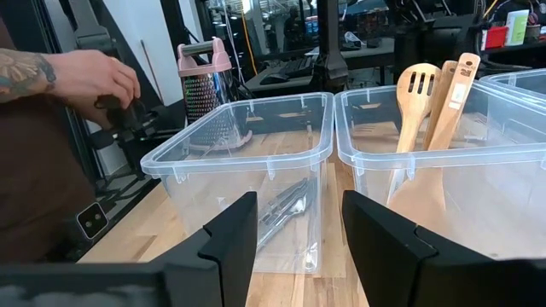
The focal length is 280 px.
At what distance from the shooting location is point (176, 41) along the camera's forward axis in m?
0.738

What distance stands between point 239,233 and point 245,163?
13.7cm

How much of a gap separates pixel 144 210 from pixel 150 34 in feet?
14.950

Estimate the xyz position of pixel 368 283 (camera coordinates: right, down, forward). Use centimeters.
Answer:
(2.9, 4.0, 8.5)

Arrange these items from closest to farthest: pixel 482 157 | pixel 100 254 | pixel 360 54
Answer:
pixel 482 157 → pixel 100 254 → pixel 360 54

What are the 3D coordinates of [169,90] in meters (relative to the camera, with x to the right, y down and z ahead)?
(-1.761, -1.056, 4.580)

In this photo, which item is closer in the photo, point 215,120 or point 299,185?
point 299,185

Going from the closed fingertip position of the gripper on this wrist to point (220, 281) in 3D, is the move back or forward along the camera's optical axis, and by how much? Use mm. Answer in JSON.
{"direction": "back", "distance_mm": 50}

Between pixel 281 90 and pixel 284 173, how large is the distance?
2.816 feet

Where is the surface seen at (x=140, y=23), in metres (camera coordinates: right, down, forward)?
(-2.038, -1.976, 4.136)

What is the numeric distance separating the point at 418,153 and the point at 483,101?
0.216 meters

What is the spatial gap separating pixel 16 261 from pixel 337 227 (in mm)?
423

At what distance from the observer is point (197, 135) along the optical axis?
35.1 centimetres

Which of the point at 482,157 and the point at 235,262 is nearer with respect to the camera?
the point at 235,262

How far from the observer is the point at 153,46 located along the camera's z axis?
4303mm

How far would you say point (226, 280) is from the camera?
0.207ft

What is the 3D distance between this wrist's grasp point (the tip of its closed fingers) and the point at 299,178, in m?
0.106

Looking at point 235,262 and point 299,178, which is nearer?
point 235,262

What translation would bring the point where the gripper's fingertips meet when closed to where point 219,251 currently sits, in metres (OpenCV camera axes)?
(-0.023, 0.003, -0.047)

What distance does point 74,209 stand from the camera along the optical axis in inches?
16.90

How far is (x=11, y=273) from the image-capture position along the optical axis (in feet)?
0.116

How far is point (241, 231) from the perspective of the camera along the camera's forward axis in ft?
0.247

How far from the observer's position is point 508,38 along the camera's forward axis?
2.321 m

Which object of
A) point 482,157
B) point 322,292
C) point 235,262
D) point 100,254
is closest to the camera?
point 235,262

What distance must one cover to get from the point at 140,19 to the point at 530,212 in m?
4.956

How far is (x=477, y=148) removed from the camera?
0.185 metres

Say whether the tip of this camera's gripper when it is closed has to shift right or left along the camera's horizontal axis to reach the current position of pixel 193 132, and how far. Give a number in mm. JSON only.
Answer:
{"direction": "left", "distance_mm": 112}
